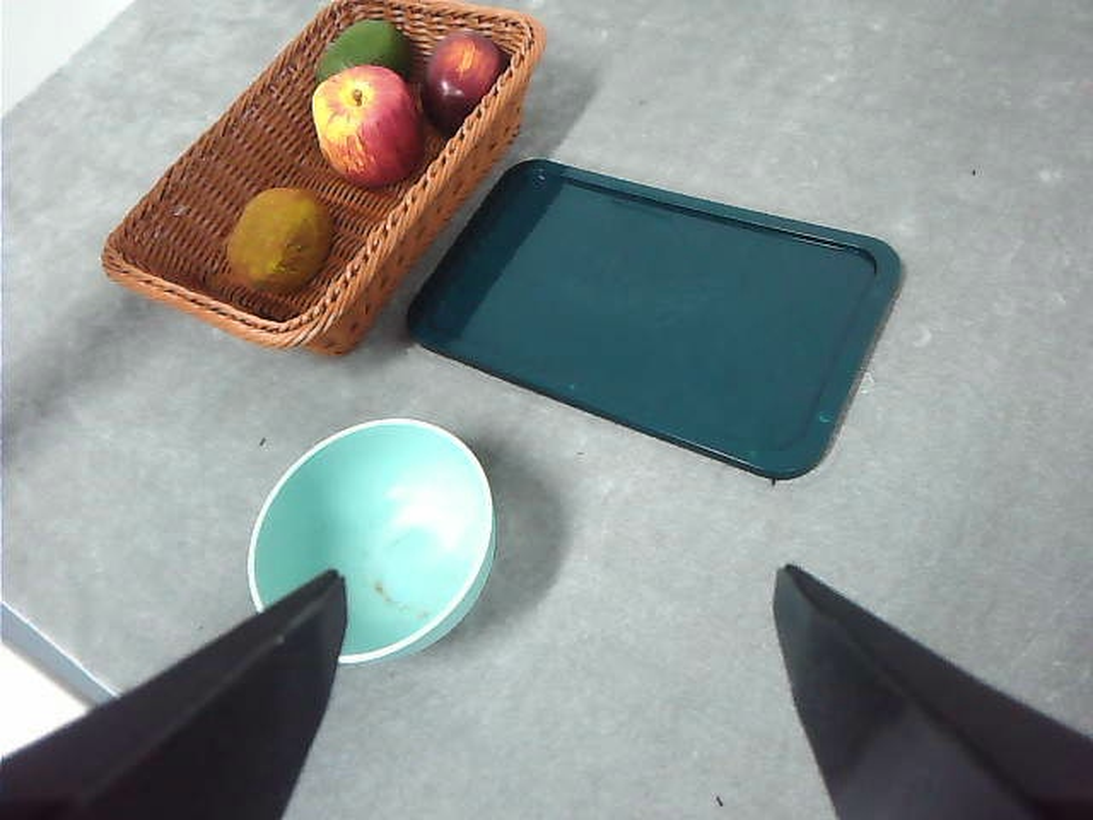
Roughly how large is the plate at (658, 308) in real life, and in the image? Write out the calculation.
Actual size: about 26.9 cm
Edges: (466, 228), (862, 373)
Apparent size = sqrt((862 - 466)^2 + (373 - 228)^2) = 422 px
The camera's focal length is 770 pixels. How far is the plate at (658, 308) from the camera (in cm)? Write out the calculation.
Depth = focal length * actual size / apparent size = 770 * 26.9 / 422 = 49.1 cm
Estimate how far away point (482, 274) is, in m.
0.500
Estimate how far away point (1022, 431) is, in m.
0.382
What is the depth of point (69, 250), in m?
0.602
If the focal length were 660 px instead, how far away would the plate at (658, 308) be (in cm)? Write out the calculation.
Depth = focal length * actual size / apparent size = 660 * 26.9 / 422 = 42.1 cm
